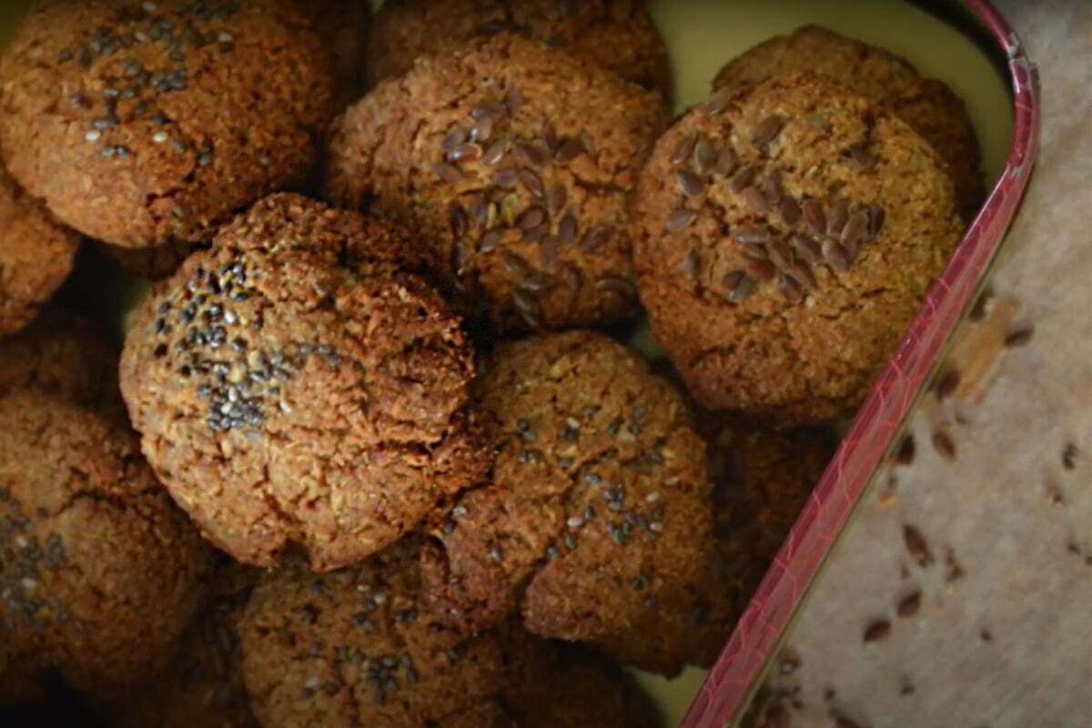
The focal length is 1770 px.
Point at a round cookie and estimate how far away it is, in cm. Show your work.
Pixel: (304, 384)
Edges: (225, 227), (386, 545)
Apparent size = sqrt((386 - 225)**2 + (545 - 227)**2) = 356 px
Physical size ~ 5.3 cm
Distance from the camera = focal length * physical size / apparent size = 1770 * 5.3 / 356 = 26.4 cm
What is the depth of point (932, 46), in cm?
28.9
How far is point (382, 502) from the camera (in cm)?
26.3
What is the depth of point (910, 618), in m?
0.257
